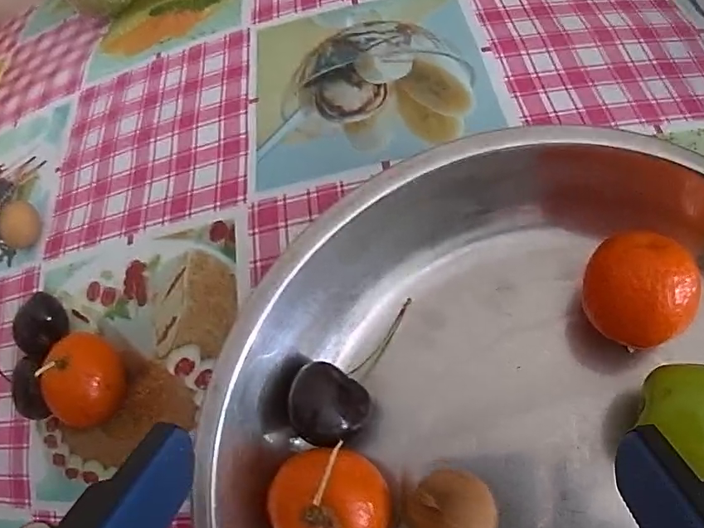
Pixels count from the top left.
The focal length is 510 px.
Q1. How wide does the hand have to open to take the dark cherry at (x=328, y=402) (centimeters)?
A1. 2.7

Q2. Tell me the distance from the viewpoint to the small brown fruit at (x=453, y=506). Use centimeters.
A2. 13.5

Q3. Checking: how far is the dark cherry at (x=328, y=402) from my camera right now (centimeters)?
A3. 15.4

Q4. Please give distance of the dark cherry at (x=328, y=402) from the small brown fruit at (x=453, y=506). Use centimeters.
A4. 5.0

